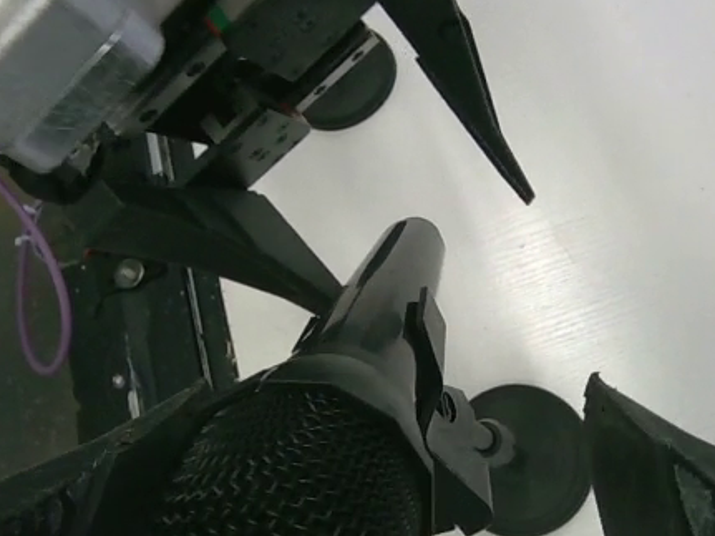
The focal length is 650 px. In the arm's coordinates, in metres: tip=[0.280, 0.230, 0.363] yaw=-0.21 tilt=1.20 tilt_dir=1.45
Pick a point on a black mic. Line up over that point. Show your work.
Black mic: pixel (322, 477)
Where the gripper would land: (397, 401)
Offset right in the picture ≈ -0.001 m
Offset up in the picture ≈ -0.021 m
Picture right, in the arm's axes = (cos(yaw), sin(yaw)) = (cos(-0.21), sin(-0.21)) = (0.978, -0.208)
Picture up, in the arm's axes = (-sin(yaw), cos(yaw)) = (0.208, 0.978)
Move = offset right × picture right + offset up × picture up = -0.001 × (0.978, -0.208) + (-0.021) × (0.208, 0.978) = (-0.005, -0.020) m
Target = tip + move = (0.280, 0.230) + (-0.005, -0.020) = (0.275, 0.210) m
Length of the move = √((-0.005)² + (-0.020)²) = 0.021 m
Lined up to begin with (within 0.02 m)? 0.021 ≥ 0.02, so no
